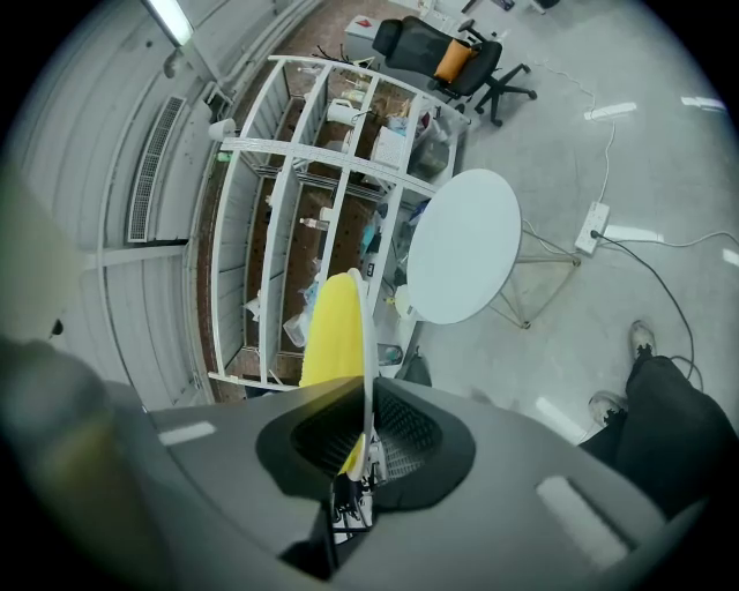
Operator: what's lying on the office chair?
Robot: An orange cushion-like item is on the office chair.
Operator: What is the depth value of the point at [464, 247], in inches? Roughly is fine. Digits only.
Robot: 17
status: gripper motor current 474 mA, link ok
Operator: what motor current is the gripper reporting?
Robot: The gripper motor current is 474 mA.
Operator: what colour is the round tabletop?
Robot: The round tabletop is white.
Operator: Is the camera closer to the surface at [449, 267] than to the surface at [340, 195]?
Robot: yes
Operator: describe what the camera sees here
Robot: A fisheye view of a workspace with a white shelving unit holding assorted items, a round white table, an office chair, cables on a grey floor and a person's legs at the right, with a grey gripper body in the foreground.
